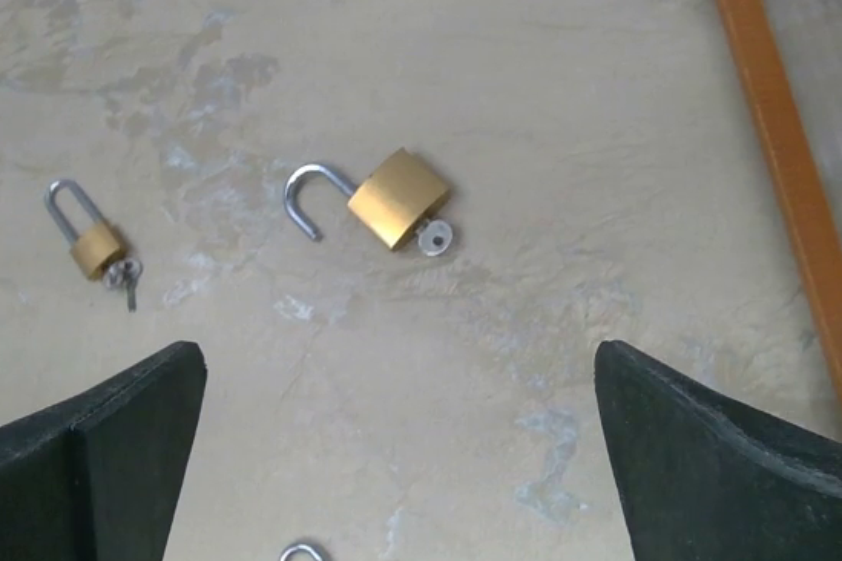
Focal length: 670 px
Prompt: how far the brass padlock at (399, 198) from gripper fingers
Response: 0.237 meters

